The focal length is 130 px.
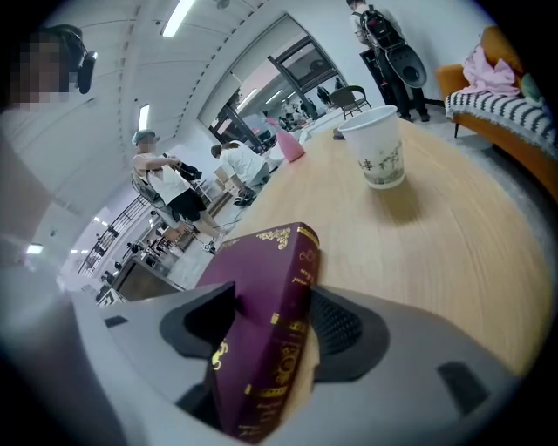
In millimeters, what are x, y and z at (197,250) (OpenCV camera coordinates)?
(-1487, 493, 2341)

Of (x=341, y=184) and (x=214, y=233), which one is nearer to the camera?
(x=341, y=184)

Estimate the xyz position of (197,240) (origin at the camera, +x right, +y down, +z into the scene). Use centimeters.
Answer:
(-185.3, 38.2, 293.6)

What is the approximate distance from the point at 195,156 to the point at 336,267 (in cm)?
500.9

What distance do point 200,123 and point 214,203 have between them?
2.604m

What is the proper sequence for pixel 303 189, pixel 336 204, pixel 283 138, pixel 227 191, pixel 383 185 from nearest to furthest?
pixel 383 185
pixel 336 204
pixel 303 189
pixel 283 138
pixel 227 191

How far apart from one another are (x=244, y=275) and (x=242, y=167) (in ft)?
5.644

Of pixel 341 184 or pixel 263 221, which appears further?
pixel 263 221

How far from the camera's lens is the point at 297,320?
0.083m

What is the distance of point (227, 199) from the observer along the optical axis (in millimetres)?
4087

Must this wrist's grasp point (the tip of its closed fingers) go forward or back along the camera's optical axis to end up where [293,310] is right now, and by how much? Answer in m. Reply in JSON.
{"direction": "back", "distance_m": 0.023}

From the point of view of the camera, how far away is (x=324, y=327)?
6.8 cm

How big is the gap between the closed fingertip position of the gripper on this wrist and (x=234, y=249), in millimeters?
52

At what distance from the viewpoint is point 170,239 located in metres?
2.935

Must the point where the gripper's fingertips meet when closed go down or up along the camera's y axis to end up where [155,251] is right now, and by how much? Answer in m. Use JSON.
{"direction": "down", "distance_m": 0.673}

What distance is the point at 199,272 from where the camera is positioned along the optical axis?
1542 millimetres

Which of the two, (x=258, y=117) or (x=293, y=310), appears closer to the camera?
(x=293, y=310)

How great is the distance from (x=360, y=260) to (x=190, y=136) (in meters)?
5.101

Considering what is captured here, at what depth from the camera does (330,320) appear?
0.213ft

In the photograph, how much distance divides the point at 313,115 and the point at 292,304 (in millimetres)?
3399

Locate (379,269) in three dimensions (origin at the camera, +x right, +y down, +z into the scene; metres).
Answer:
(0.088, 0.037, 0.090)

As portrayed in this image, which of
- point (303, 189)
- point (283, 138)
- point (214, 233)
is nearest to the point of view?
point (303, 189)

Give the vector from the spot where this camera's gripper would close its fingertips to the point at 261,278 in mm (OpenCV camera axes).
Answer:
(-3, -11, -8)

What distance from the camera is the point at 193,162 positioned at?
3.667 meters

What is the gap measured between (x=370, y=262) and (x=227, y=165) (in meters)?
1.833

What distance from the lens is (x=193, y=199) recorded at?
1262 millimetres

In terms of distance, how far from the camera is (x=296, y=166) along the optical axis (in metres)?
0.417
